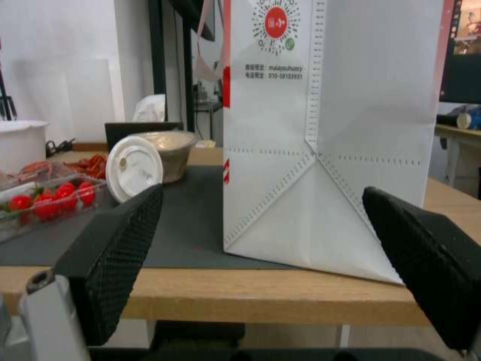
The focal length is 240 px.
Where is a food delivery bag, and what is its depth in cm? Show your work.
Position in the image: (320, 150)
Opposite edges: (223, 130), (432, 142)
Apparent size = √((432 − 223)² + (142 − 130)²) = 209 px
Actual size ≈ 18.4 cm
Distance = focal length × actual size ÷ apparent size = 240 × 18.4 ÷ 209 = 21.1 cm
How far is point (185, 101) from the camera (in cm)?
141.2
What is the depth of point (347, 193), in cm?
22.4
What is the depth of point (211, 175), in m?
0.552
